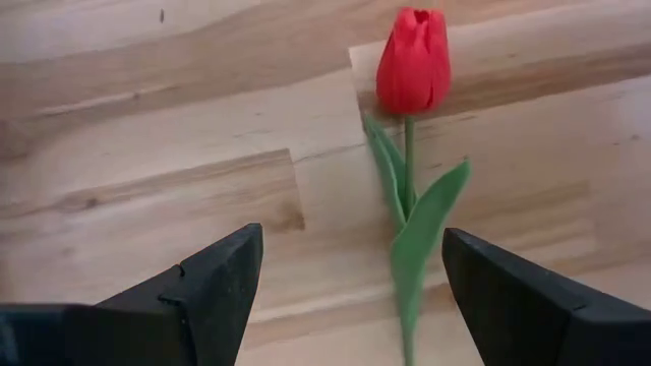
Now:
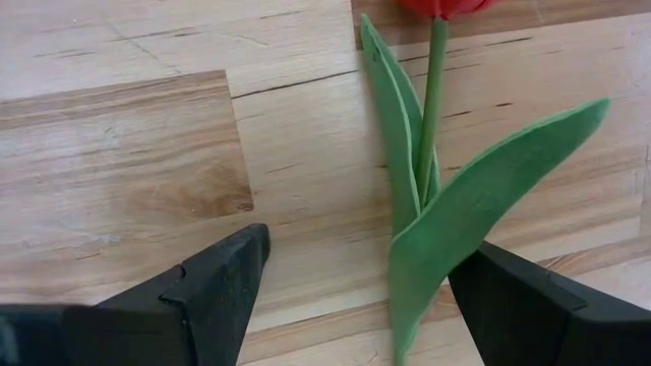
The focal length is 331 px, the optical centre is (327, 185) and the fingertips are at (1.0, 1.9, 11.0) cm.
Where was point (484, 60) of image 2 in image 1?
[446, 131]
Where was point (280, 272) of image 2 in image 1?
[320, 271]
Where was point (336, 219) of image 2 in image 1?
[358, 234]
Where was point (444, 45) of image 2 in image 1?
[413, 127]
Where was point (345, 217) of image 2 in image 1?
[364, 233]
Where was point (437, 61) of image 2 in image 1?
[410, 137]
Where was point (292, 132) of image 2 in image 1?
[328, 180]
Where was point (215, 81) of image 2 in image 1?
[283, 155]
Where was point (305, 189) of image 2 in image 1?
[337, 215]
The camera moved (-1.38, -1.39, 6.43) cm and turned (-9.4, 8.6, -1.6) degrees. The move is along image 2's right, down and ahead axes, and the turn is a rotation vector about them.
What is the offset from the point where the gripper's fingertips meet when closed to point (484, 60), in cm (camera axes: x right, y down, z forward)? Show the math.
In image 1: (446, 131)
Lens distortion: small
Without the rotation = (446, 131) rotated by (9.4, -8.6, 1.6) degrees = (398, 79)
Disparity in x = 398 - 484 = -86 px
Pixels from centre = 398 - 327 = 71 px
Depth = (focal length × move right - pixels from centre × move ahead) / disparity = (331 × (-1.38) - 71 × 6.43) / (-86) = (-456.78 - 456.53) / (-86) = -913.31 / (-86) = 10.6 cm
Right of the camera = (x - centre x) × depth / focal length = (484 - 327) × 10.6 / 331 = 5.0 cm
Down from the camera = (y - centre y) × depth / focal length = (60 - 185) × 10.6 / 331 = -4.0 cm
From the fingertips = (right, down, depth) - fingertips = (5.0, -4.0, 10.6) - (1.0, 1.9, 11.0) = (4.0, -5.9, -0.4) cm
Is that point where the fingertips would close? no
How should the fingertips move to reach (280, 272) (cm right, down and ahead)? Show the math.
In image 1: (320, 271)
Lens distortion: small
Without the rotation = (320, 271) rotated by (9.4, -8.6, 1.6) degrees = (269, 215)
Disparity in y = 215 - 272 = -57 px
Pixels from centre = 215 - 185 = 30 px
Depth = (focal length × move down - pixels from centre × move ahead) / disparity = (331 × (-1.39) - 30 × 6.43) / (-57) = (-460.09 - 192.9) / (-57) = -652.99 / (-57) = 11.5 cm
Right of the camera = (x - centre x) × depth / focal length = (280 - 327) × 11.5 / 331 = -1.6 cm
Down from the camera = (y - centre y) × depth / focal length = (272 - 185) × 11.5 / 331 = 3.0 cm
From the fingertips = (right, down, depth) - fingertips = (-1.6, 3.0, 11.5) - (1.0, 1.9, 11.0) = (-2.6, 1.1, 0.5) cm
Is that point where the fingertips would close? maybe
